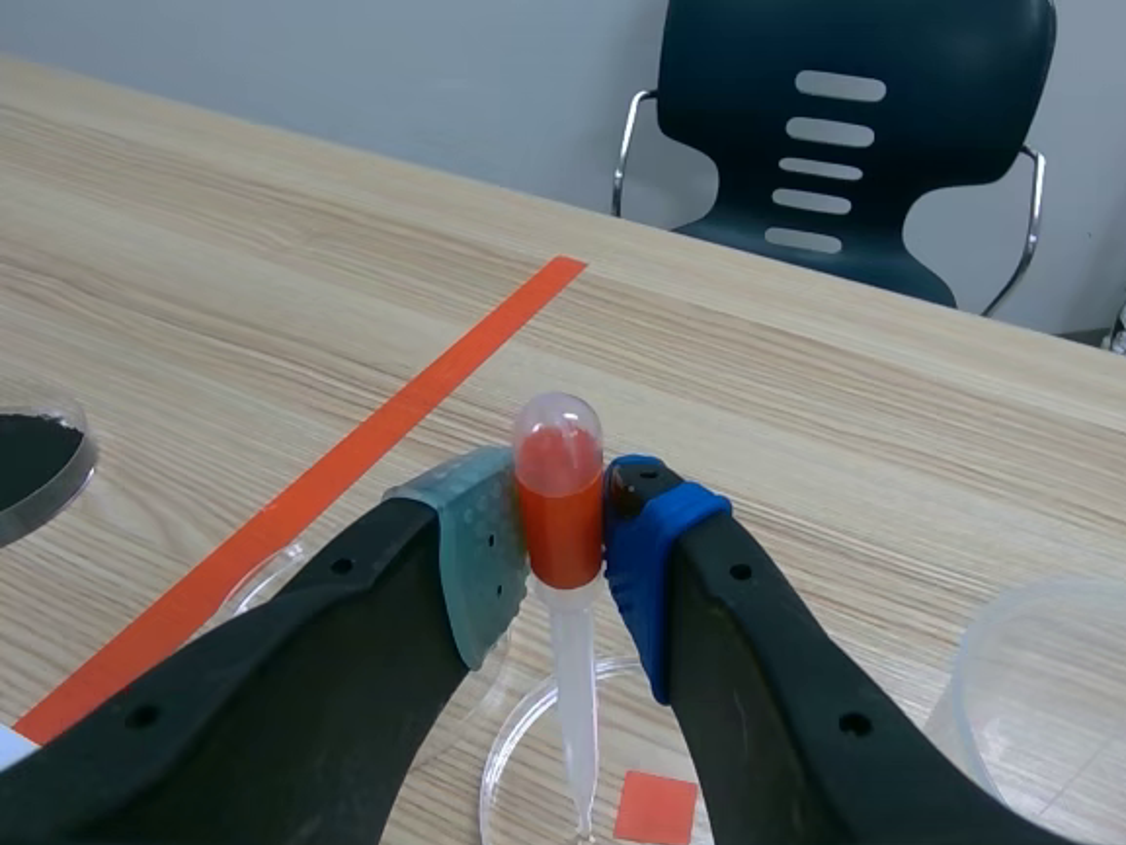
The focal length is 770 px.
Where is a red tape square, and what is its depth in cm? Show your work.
Position in the image: (656, 804)
Endpoints: (619, 803), (694, 817)
Size in pixels = √((694 − 619)² + (817 − 803)²) = 76 px
Actual size ≈ 2.1 cm
Distance = focal length × actual size / size in pixels = 770 × 2.1 / 76 = 21.3 cm
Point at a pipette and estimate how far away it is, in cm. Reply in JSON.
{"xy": [557, 434], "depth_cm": 10.9}
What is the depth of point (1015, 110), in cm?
88.7
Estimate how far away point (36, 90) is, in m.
0.556
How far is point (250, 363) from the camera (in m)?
0.344
